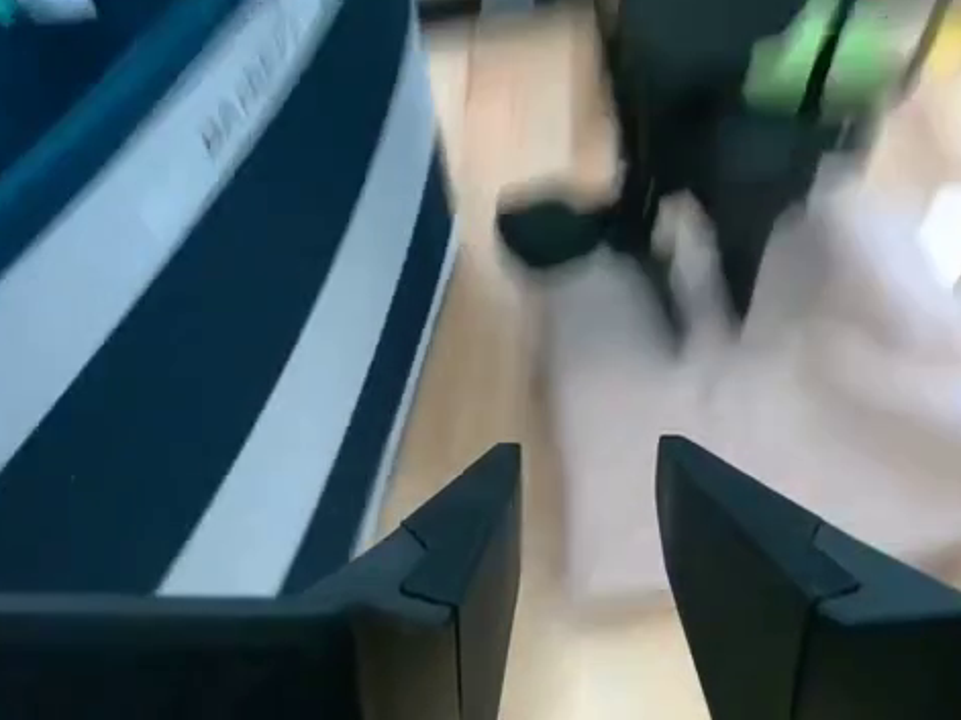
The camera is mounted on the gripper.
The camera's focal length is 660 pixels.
How far is the towel @ (855, 394) laterally from where the fingertips are? Report lengths in centimetres.
Right: 15.0cm

How far forward must the end effector still travel before its fingertips draw even with the towel @ (855, 394)? Report lengths in centimetres.
Approximately 20.8cm

